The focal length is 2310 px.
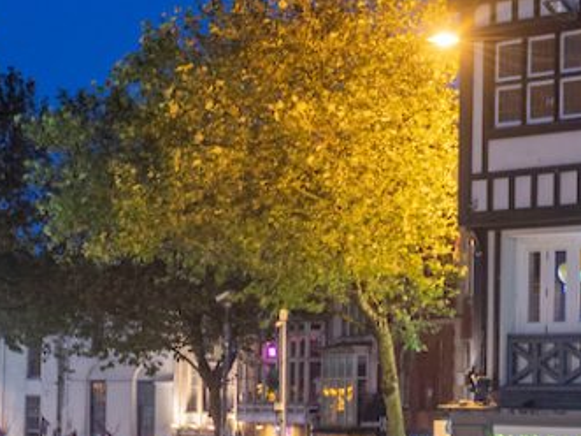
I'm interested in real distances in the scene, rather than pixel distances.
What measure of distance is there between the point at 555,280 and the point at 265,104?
7.26 metres

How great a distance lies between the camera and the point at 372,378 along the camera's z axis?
236ft

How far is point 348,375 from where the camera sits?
239 ft

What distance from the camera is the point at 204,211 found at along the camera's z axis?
38778 mm

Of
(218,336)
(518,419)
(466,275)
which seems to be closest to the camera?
(518,419)

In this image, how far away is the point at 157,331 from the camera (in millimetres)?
68129

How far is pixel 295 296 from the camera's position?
39.5m

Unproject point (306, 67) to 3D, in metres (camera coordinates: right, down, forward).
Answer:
(0.26, -2.45, 37.76)

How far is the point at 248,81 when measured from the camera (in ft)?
126

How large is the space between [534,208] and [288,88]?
6.90m

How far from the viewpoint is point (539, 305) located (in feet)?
108

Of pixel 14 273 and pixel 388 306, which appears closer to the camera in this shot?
pixel 388 306

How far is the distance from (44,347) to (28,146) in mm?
7345

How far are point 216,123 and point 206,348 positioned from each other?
30911mm

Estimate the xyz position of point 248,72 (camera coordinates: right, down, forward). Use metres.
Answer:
(-0.70, -2.41, 38.41)

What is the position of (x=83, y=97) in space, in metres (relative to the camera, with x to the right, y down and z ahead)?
(-4.02, -2.33, 44.79)

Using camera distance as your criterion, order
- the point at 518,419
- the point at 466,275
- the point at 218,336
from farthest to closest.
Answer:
the point at 218,336 → the point at 466,275 → the point at 518,419

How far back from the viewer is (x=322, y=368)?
77.3 metres

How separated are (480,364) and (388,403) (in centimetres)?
681

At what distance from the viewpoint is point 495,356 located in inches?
1306

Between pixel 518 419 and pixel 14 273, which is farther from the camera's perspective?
pixel 14 273

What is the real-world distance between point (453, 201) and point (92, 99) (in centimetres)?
937
